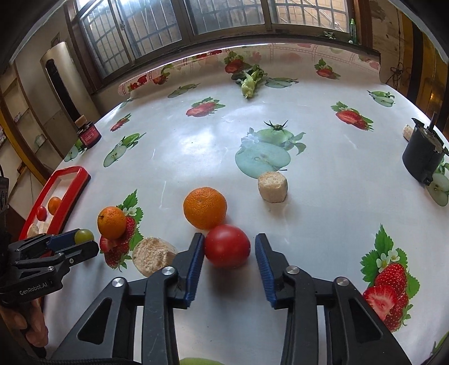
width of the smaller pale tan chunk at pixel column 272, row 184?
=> 25 mm.
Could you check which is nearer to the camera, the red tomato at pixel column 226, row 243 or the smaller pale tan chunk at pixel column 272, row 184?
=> The red tomato.
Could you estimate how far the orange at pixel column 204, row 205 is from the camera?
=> 128 mm.
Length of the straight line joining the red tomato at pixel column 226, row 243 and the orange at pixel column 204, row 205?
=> 35 mm.
